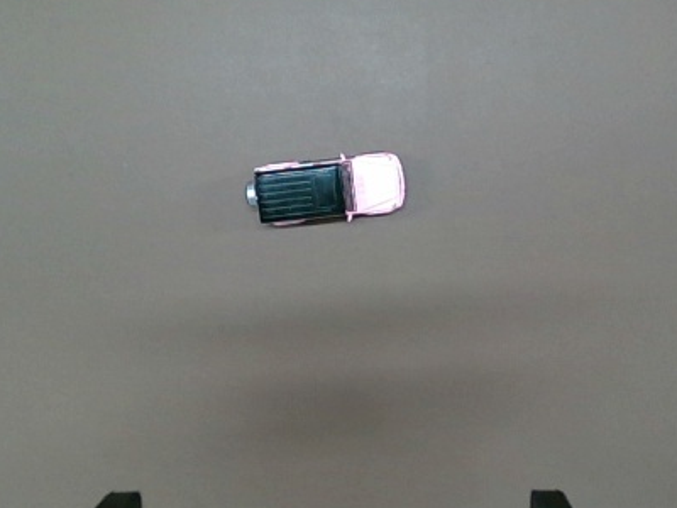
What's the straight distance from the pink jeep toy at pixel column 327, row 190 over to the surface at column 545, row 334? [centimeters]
23.5

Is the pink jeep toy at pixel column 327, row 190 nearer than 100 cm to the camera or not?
yes

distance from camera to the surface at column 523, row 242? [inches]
22.5

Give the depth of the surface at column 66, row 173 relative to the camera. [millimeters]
582

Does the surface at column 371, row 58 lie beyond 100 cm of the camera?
no

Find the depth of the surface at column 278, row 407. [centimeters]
60.2

